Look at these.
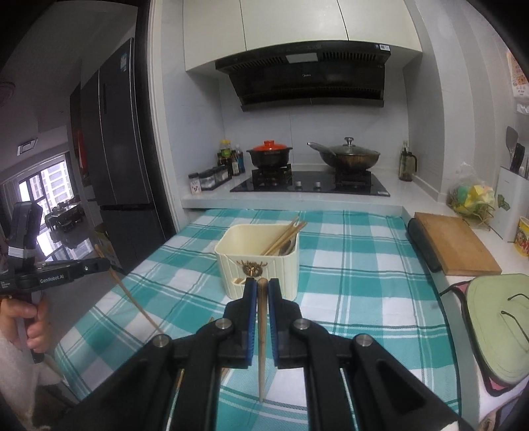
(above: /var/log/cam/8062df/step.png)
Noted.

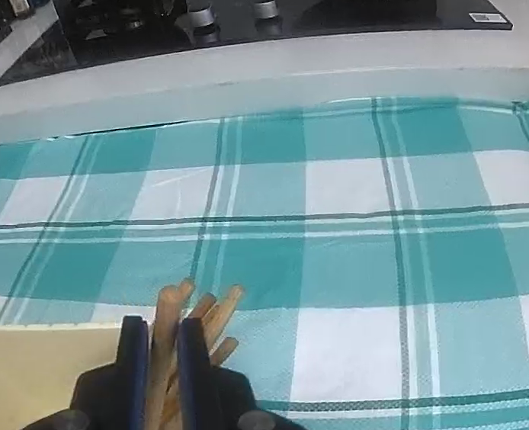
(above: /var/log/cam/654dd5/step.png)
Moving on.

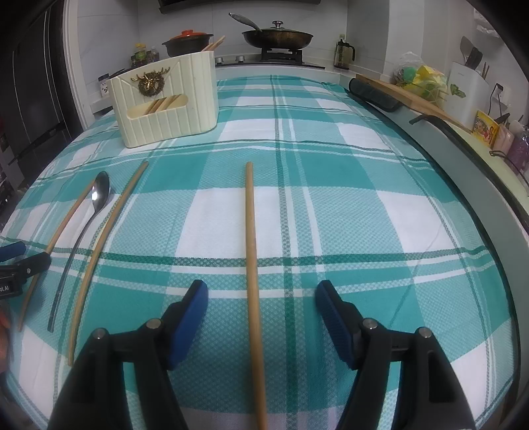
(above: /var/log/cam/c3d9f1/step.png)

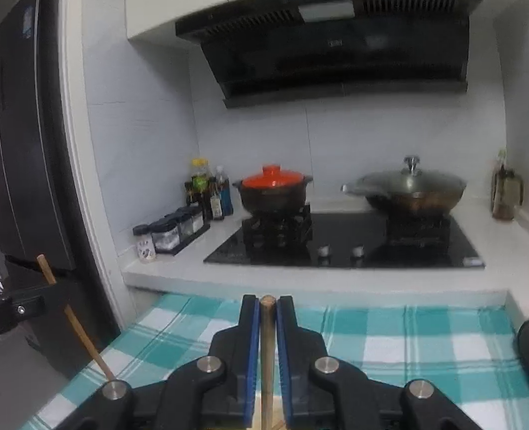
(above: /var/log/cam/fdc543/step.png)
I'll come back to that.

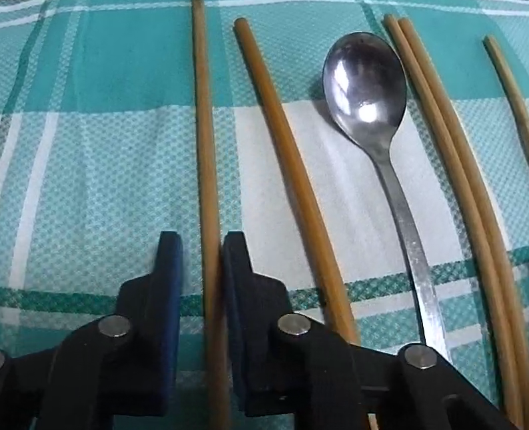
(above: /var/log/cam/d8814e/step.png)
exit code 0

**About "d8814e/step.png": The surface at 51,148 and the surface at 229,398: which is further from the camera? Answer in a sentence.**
Of the surface at 51,148 and the surface at 229,398, the camera is farther from the surface at 51,148.

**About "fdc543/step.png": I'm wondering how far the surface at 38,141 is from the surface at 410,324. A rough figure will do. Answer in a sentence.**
The Euclidean distance from the surface at 410,324 to the surface at 38,141 measures 112 centimetres.

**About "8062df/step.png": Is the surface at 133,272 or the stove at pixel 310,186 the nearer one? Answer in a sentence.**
Weighing the surface at 133,272 against the stove at pixel 310,186 for camera distance, the nearer is the surface at 133,272.

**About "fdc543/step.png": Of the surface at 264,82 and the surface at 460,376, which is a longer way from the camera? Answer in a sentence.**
From the camera's viewpoint, the farther of the surface at 264,82 and the surface at 460,376 is the surface at 264,82.

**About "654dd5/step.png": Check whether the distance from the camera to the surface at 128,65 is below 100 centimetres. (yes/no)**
Yes.

